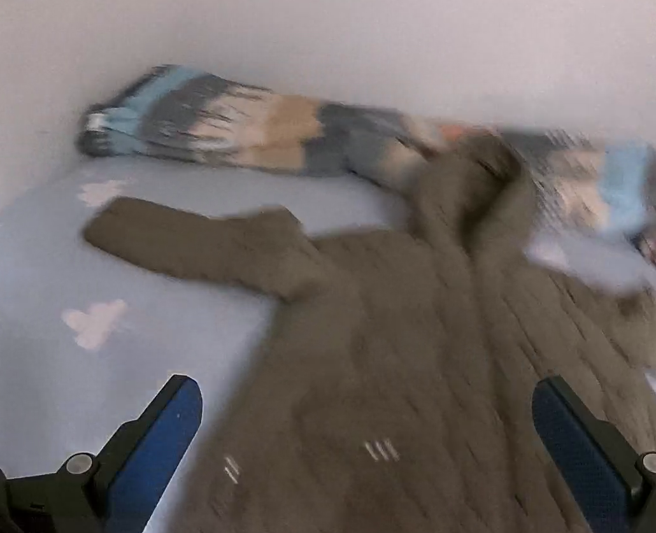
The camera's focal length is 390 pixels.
- In terms of distance to the camera, which is greater: point (502, 440) or point (502, 200)?
- Point (502, 200) is farther.
- whats closer to the camera point (408, 278) or point (133, 502)
- Point (133, 502) sits closer.
- Please tell me the depth of point (241, 483) as seen from the camera.
- Roughly 306 mm.
- Say how far point (356, 342) is from point (502, 440).
- Around 201 mm, point to point.
- From the camera's point of view, is point (308, 222) more than 600 mm away?
- Yes.
- Point (356, 342) is how far from the camera?
- That's 455 mm.
- What is the direct line distance between point (241, 483) and point (502, 200)?
- Close to 635 mm.
- I want to know how far point (133, 502) is from point (408, 278).
- Roughly 523 mm.
